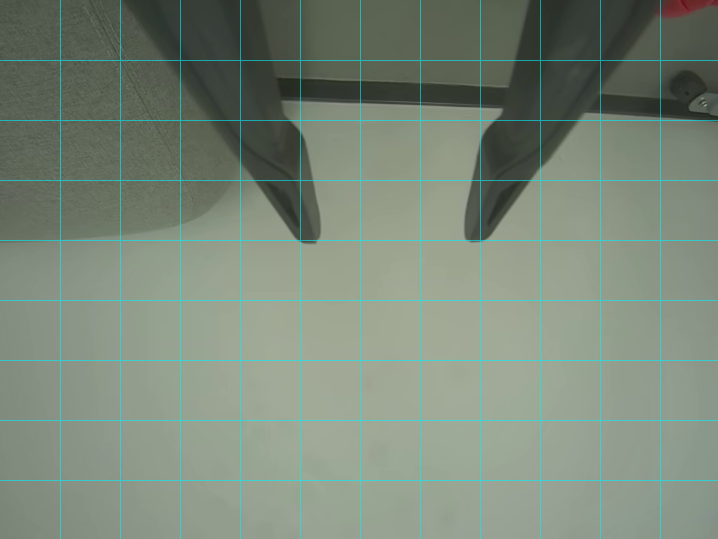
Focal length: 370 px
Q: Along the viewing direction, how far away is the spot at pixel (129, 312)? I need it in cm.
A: 43
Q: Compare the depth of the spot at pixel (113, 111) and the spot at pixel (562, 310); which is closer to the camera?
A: spot at pixel (113, 111)
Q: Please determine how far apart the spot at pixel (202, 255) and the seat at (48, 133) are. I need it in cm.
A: 23
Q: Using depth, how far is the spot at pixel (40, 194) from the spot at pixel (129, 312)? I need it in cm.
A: 17
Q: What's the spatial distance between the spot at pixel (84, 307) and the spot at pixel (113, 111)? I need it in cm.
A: 27
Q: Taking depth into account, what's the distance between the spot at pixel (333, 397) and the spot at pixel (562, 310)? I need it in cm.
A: 32
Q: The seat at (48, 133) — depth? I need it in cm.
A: 25
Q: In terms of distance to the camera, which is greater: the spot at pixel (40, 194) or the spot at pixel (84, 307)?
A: spot at pixel (84, 307)
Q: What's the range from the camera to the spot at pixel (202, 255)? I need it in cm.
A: 47
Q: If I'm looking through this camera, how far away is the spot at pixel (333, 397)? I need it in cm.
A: 41
